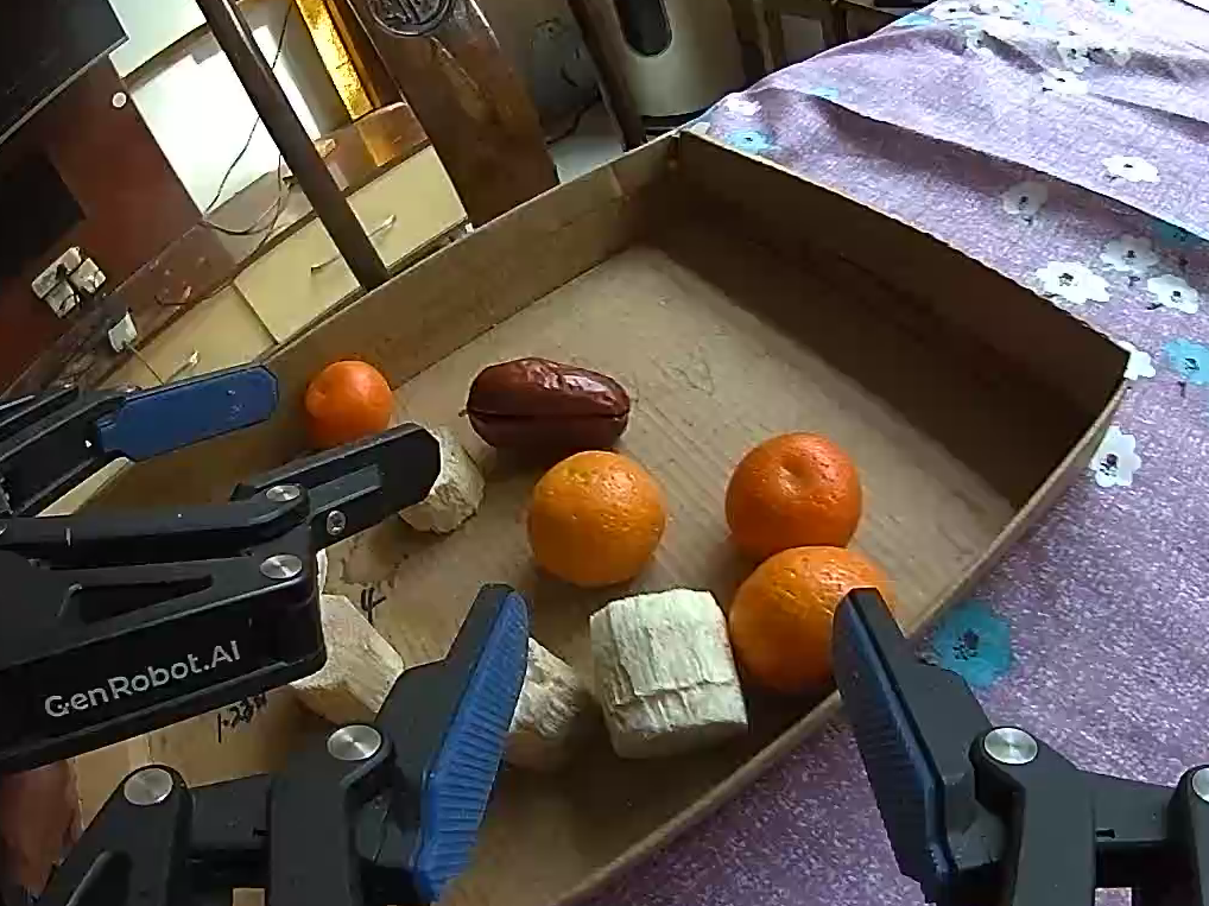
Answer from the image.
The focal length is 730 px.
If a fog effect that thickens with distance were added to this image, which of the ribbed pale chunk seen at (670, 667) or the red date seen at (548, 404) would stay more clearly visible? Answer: the ribbed pale chunk
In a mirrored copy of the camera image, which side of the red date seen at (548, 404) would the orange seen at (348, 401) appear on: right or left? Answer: right
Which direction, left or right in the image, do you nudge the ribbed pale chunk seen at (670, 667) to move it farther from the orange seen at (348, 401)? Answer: right
